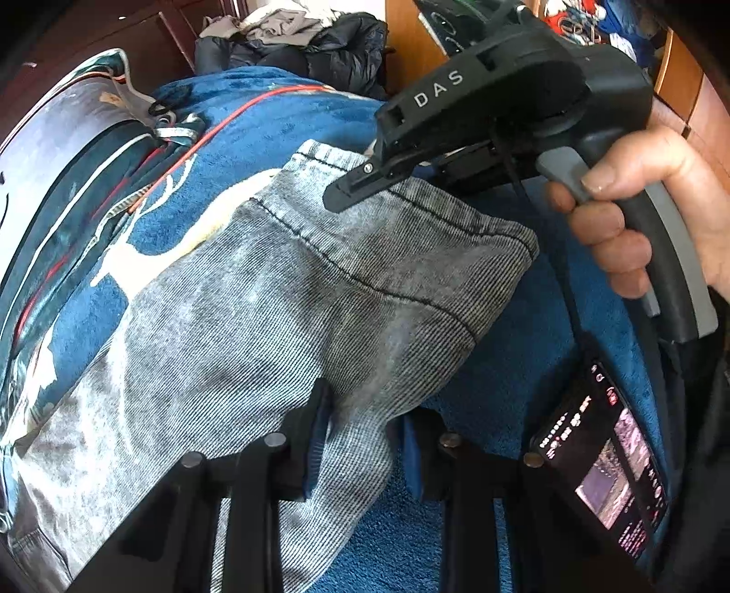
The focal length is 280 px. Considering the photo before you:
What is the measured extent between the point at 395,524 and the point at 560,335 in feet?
0.45

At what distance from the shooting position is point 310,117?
0.22m

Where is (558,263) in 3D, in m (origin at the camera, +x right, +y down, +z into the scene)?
(0.138, -0.035, 0.158)

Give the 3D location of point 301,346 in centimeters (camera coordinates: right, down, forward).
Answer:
(-2.6, 1.5, 12.0)

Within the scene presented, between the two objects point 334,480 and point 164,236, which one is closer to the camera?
point 334,480

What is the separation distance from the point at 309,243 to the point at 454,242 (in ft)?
0.26

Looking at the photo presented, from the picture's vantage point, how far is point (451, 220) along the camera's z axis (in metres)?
0.14

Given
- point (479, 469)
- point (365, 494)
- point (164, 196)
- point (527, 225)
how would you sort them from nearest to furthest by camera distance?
point (479, 469)
point (365, 494)
point (527, 225)
point (164, 196)

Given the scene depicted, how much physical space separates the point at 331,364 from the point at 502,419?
0.09 m

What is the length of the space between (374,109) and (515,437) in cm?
31.9

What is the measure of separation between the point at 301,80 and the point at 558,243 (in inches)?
15.64

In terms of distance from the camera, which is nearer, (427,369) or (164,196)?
(427,369)

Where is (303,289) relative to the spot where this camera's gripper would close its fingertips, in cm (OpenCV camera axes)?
(-2.7, -4.6, 0.2)

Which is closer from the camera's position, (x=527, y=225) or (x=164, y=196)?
(x=527, y=225)

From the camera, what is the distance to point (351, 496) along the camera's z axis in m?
0.10

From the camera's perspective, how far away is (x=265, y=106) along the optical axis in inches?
9.18

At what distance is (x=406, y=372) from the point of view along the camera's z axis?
4.07 inches

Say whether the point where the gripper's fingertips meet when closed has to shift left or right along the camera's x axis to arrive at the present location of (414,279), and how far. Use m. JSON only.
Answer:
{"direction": "right", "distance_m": 0.026}

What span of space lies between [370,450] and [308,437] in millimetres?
35

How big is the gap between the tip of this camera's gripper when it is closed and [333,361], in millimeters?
21

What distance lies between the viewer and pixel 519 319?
0.462 feet

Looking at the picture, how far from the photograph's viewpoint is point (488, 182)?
0.15 meters

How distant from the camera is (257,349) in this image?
121 mm

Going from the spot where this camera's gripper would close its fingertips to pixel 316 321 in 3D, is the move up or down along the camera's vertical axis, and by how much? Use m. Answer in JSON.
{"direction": "up", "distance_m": 0.031}

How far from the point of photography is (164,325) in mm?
127

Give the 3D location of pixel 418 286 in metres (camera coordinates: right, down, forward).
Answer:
(0.027, -0.012, 0.129)

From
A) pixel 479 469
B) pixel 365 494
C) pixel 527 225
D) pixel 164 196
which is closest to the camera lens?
pixel 479 469
